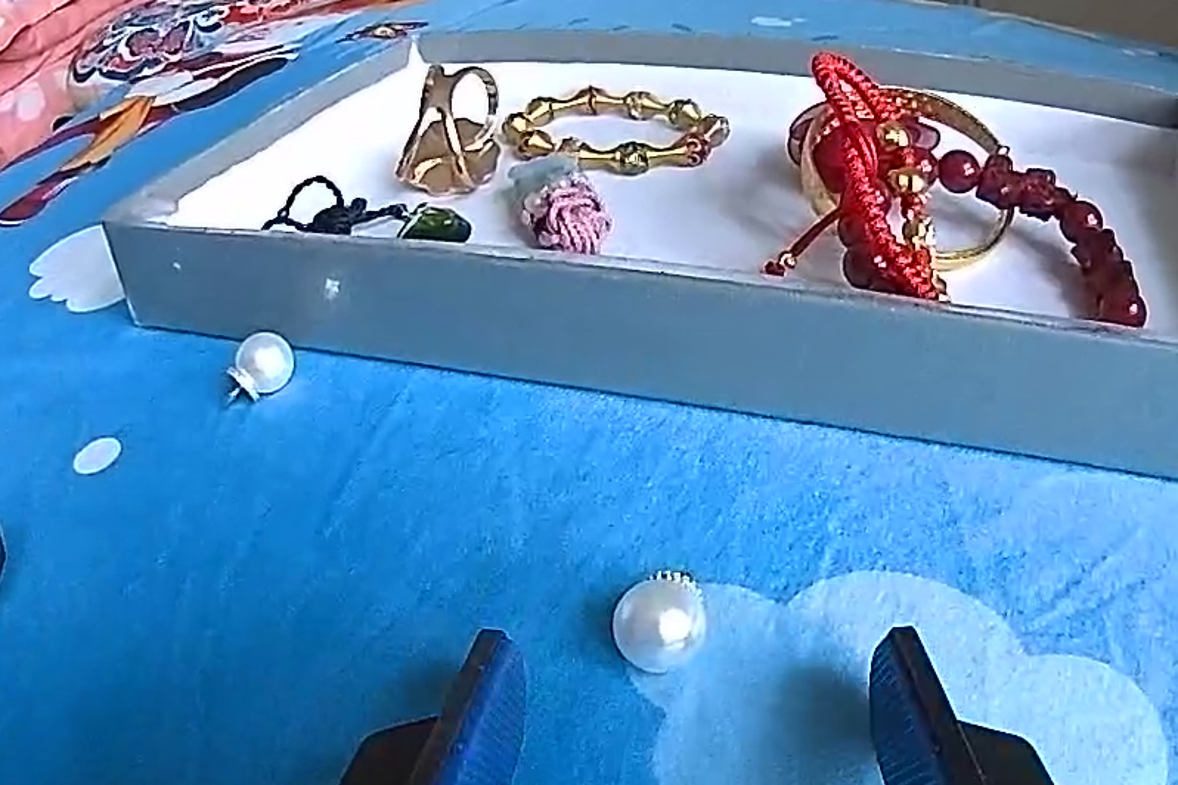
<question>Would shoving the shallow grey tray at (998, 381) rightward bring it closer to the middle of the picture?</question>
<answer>No</answer>
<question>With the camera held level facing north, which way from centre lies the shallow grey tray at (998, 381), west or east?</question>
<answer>East</answer>
